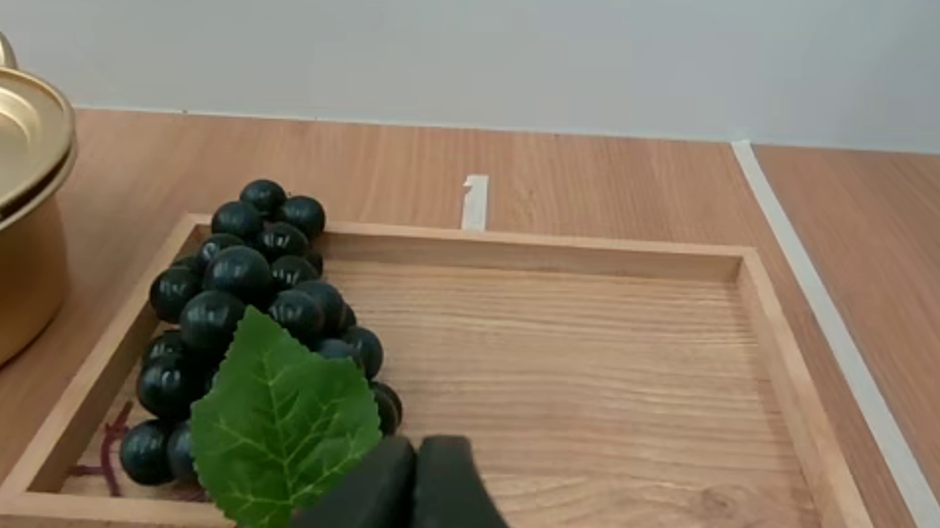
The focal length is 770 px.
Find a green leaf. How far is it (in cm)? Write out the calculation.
Pixel: (283, 422)
Endpoints: (233, 519), (322, 358)
Apparent span = sqrt((322 - 233)**2 + (519 - 358)**2) = 184 px
True span ~ 5.0 cm
Depth = focal length * true span / apparent span = 770 * 5.0 / 184 = 20.9 cm
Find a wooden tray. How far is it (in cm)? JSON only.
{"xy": [661, 372], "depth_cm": 30.4}
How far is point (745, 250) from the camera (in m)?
0.349
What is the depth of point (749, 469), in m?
0.267
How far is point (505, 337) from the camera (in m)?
0.315
